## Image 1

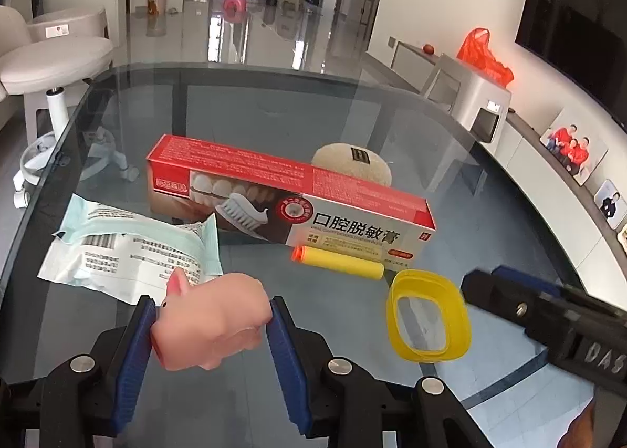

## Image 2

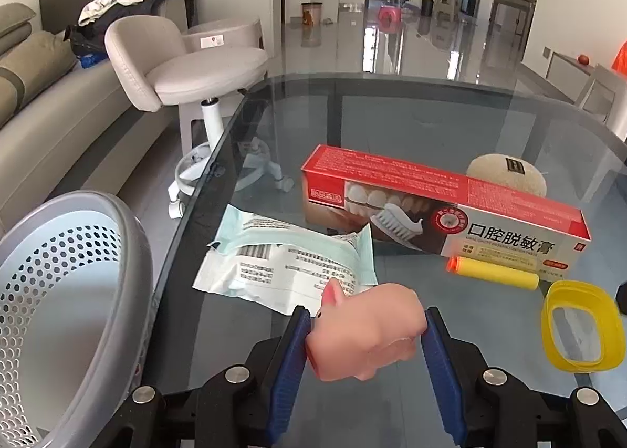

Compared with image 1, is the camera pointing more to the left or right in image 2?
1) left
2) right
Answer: 1
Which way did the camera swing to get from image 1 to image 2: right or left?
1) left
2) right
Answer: 1
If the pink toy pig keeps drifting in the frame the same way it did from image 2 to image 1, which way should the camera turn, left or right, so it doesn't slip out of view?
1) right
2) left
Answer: 2
